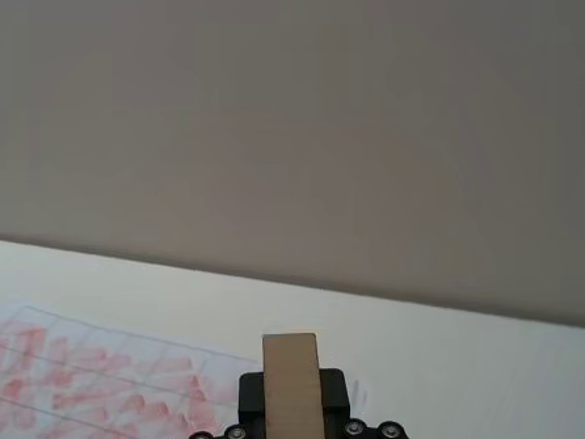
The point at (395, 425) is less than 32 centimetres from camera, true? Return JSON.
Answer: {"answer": true}
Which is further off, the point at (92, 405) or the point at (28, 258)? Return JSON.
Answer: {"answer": "point at (28, 258)"}
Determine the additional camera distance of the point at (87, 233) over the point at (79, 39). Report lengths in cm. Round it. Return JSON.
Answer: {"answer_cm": 11}
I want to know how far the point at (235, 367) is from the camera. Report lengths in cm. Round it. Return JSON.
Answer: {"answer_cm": 34}
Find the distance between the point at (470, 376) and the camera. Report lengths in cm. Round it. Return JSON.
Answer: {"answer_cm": 32}
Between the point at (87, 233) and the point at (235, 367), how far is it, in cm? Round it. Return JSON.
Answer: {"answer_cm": 23}
